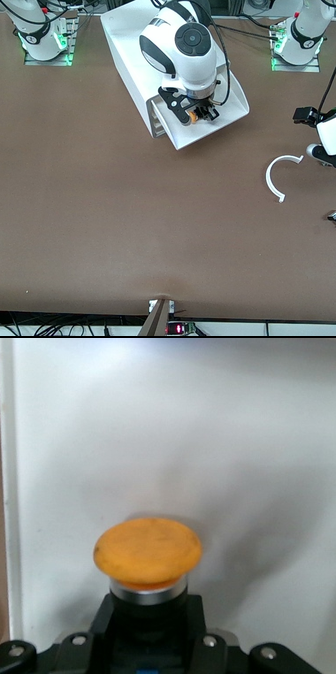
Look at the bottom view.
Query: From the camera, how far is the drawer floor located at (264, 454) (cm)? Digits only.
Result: 14.9
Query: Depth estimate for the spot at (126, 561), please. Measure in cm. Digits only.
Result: 12.4
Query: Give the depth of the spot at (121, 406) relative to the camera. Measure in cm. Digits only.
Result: 14.2
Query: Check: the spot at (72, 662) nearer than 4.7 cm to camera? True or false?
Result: False.
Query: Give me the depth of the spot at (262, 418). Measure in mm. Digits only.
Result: 143
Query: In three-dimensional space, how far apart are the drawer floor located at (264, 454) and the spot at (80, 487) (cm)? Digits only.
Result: 8.3
